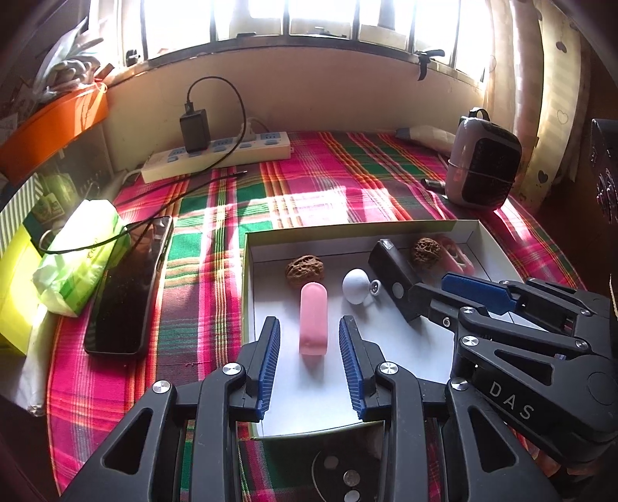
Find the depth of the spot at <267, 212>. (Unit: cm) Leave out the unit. 25.3
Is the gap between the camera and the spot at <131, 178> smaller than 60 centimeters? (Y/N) Y
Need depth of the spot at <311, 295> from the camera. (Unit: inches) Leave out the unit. 6.1
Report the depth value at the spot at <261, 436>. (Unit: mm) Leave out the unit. 88
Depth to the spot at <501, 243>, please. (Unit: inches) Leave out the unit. 9.5
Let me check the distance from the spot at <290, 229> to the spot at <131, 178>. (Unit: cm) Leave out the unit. 37.4
